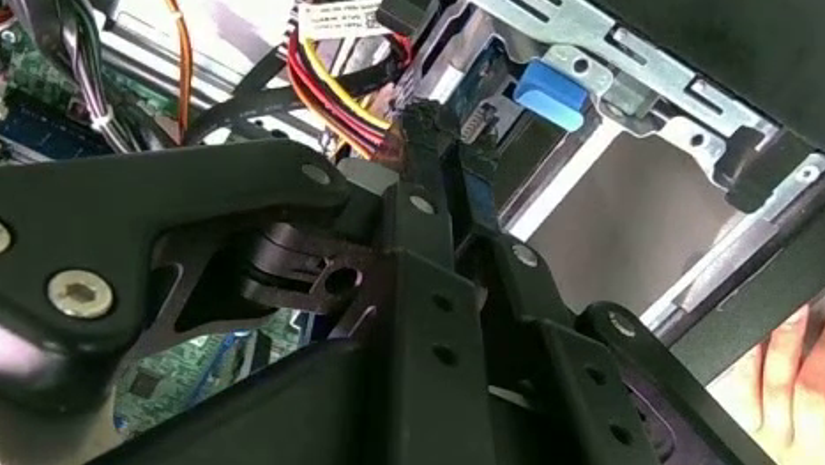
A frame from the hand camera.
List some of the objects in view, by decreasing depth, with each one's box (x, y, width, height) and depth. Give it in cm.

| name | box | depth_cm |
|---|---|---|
| green circuit board | [115, 311, 185, 126] | 42.3 |
| green circuit board | [5, 30, 172, 88] | 31.5 |
| blue plastic latch | [514, 60, 74, 73] | 15.9 |

